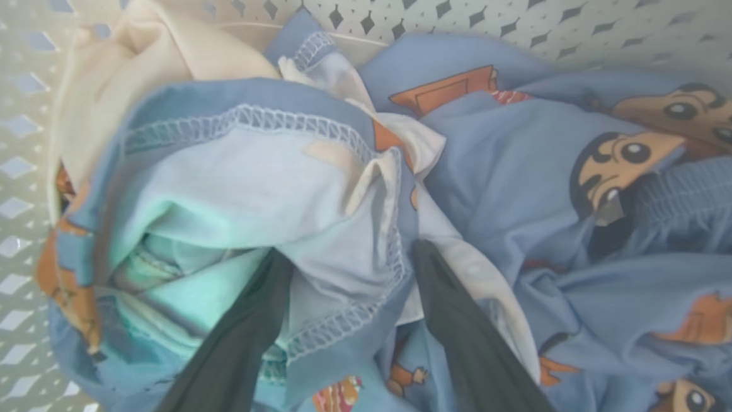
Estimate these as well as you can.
Point [459, 121] is at a depth of 3.7 in.
The estimated depth of point [477, 31] from the camera is 3.8 in.
The direct distance between point [95, 94] and point [459, 121] works out to 4.1 in.
Point [602, 70] sits 3.6 in from the camera.
From where the picture was taken, point [185, 41] is about 3.4 in away.
In camera coordinates, point [499, 198] has a depth of 3.3 in.
